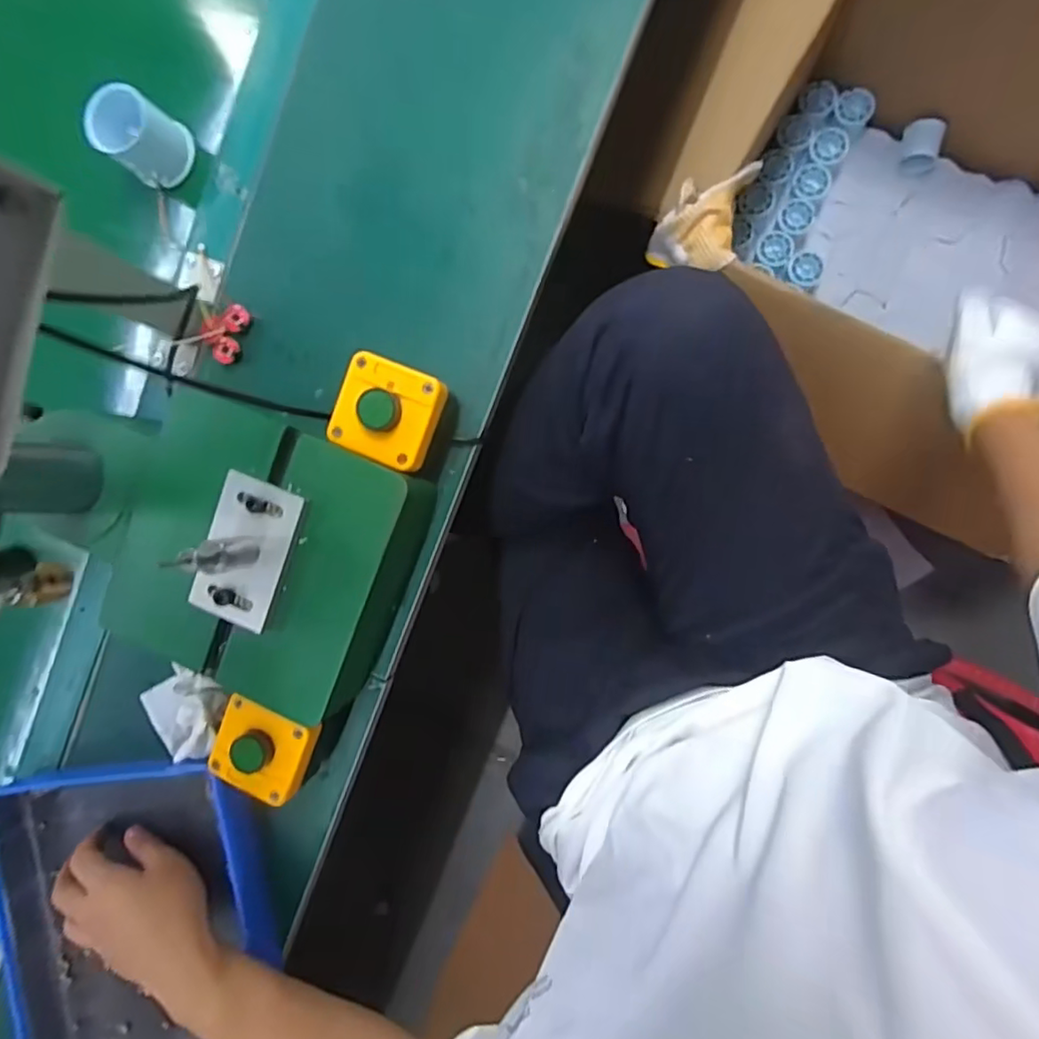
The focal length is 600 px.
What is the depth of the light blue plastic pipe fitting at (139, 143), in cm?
47.3
